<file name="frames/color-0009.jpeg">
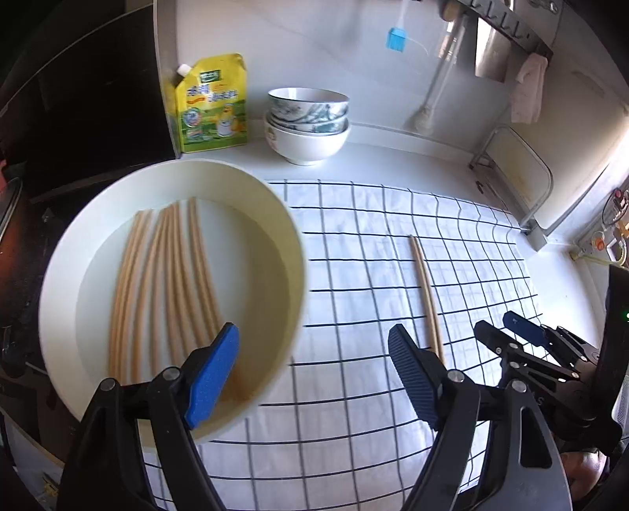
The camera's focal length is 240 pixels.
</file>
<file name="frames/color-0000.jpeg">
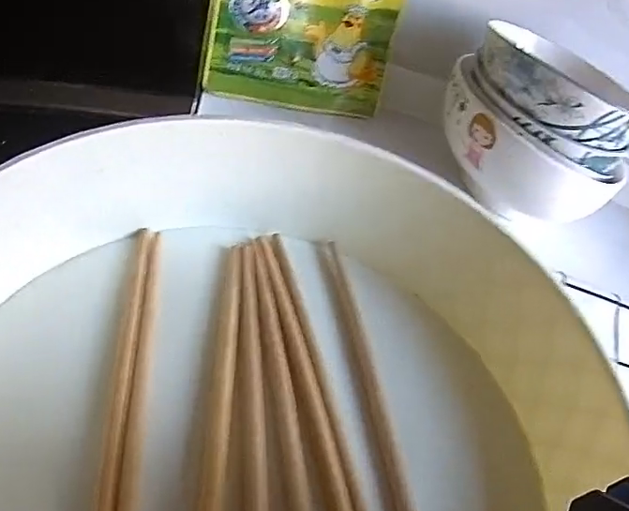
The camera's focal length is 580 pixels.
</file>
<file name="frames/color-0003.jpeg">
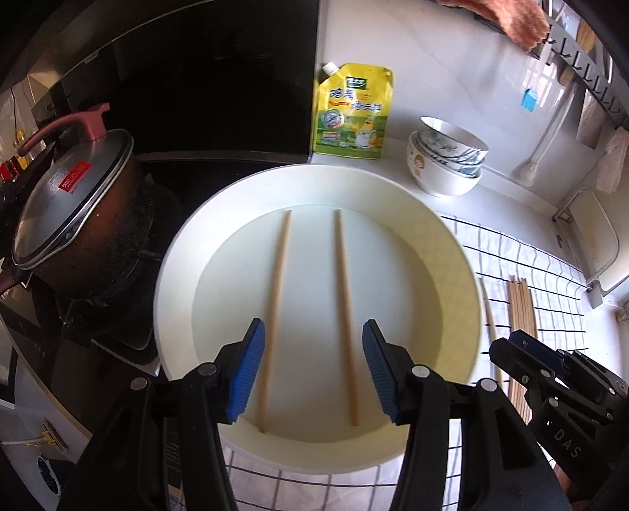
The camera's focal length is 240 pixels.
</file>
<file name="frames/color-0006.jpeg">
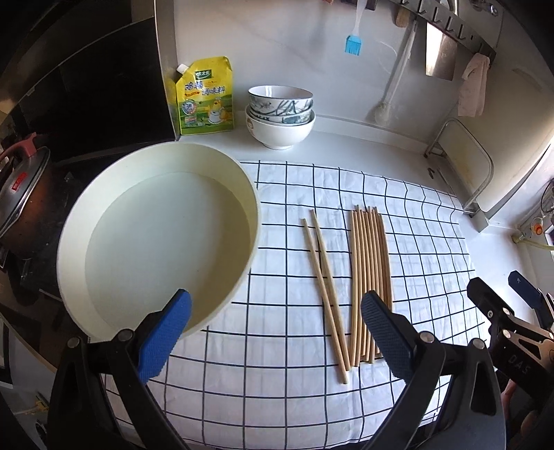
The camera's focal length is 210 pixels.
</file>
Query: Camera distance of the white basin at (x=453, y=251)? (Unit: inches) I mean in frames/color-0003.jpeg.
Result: 8.6 in
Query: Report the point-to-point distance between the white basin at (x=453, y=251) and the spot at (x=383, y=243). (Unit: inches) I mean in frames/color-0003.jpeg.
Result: 3.2 in
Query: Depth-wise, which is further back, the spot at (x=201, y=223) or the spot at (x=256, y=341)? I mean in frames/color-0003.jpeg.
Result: the spot at (x=201, y=223)
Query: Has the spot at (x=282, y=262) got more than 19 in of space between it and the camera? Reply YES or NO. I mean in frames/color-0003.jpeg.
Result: NO
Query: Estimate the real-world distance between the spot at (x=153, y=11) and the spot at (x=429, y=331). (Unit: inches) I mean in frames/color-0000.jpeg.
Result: 9.2 in
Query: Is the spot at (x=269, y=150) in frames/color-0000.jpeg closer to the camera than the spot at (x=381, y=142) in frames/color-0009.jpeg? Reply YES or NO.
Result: YES
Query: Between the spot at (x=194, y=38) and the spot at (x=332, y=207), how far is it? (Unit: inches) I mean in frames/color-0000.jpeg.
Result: 5.9 in
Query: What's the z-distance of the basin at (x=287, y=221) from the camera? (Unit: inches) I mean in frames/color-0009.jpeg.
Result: 8.2 in
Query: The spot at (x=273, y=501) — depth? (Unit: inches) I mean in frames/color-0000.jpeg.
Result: 7.3 in
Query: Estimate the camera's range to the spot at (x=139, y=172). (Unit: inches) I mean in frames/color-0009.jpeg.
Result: 8.4 in
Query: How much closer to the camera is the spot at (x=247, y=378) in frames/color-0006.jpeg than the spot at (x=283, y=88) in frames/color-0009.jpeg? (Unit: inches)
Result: 4.2 in
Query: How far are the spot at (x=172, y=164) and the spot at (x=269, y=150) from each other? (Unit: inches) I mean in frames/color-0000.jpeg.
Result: 1.6 in
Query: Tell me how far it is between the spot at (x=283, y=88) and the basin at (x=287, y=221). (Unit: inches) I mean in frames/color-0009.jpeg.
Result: 10.1 in
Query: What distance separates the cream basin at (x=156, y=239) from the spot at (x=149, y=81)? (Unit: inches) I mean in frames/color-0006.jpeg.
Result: 11.8 in
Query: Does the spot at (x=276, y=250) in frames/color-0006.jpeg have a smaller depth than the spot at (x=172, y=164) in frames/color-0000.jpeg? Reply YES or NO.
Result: NO
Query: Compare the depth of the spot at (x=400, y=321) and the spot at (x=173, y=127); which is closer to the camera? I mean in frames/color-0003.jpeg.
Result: the spot at (x=400, y=321)
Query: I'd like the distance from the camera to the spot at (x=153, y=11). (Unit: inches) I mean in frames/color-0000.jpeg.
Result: 12.3 in
